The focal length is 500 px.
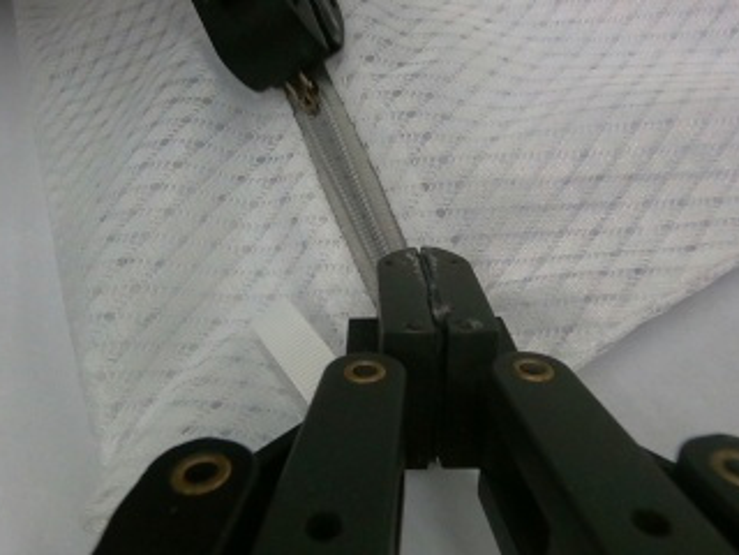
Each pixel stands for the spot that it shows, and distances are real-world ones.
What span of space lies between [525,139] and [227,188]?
80 mm

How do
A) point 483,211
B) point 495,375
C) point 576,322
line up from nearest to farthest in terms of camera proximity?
point 495,375, point 576,322, point 483,211

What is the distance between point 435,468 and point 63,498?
84 millimetres

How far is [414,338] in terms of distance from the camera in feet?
0.251

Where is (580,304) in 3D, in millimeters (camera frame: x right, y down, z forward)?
(43, 5, 101)

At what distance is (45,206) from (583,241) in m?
0.149

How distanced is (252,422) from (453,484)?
0.039m

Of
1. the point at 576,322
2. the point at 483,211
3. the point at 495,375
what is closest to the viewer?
the point at 495,375

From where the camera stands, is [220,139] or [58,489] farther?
[220,139]

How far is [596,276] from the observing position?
10.9cm

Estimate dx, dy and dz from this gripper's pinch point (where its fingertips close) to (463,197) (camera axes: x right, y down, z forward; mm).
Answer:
(10, -26, 12)

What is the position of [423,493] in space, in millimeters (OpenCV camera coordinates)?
(10, 41, 95)

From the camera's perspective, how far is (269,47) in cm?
11.2

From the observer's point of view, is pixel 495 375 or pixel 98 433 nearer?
pixel 495 375

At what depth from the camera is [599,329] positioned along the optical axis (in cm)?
10.8

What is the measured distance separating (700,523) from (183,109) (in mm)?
154

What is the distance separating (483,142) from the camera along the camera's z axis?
0.136 metres

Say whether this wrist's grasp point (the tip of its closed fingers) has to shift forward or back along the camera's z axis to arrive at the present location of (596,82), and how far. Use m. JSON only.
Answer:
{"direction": "forward", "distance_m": 0.029}

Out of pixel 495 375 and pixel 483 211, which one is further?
pixel 483 211

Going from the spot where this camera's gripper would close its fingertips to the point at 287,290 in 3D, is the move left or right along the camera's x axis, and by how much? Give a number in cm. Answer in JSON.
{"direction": "left", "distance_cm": 3.0}

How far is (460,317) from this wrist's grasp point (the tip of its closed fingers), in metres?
0.033

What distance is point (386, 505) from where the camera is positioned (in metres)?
0.050

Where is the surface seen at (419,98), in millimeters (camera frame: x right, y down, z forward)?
(14, -52, 144)

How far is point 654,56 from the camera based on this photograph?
14.2 cm

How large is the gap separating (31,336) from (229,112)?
0.264 feet

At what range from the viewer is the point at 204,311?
112 mm

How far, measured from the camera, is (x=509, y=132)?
136 millimetres
